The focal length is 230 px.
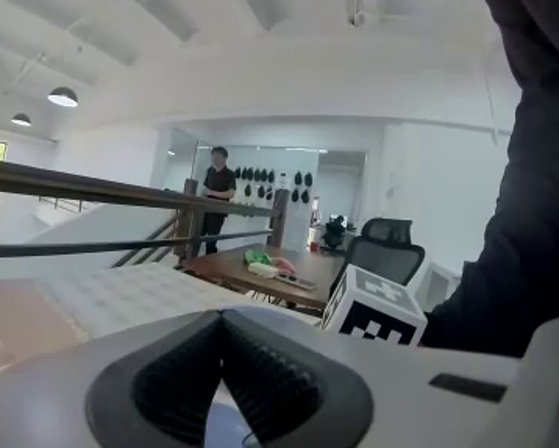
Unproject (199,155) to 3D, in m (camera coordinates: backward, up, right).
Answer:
(-4.910, 1.547, -1.766)

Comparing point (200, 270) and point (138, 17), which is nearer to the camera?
point (200, 270)

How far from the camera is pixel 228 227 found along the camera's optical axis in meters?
4.549

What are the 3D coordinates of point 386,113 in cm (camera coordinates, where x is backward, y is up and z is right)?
(-239.7, 115.3, 120.2)

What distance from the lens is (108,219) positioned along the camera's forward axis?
79.72 inches

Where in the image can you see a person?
[217, 178]

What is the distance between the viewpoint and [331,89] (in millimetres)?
2549

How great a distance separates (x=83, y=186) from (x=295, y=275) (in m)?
0.931

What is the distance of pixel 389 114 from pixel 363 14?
1.225 metres

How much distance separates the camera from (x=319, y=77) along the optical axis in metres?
2.585

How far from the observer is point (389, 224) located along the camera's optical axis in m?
1.543

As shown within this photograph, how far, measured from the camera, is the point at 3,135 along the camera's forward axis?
9.774 feet

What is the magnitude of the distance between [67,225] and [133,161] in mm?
2385

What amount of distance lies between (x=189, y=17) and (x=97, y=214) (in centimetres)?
316.6

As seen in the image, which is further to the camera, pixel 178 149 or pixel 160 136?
pixel 178 149

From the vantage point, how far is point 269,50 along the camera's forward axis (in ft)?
9.011

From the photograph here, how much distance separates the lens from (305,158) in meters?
4.611

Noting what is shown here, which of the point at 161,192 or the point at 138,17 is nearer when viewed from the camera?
the point at 161,192
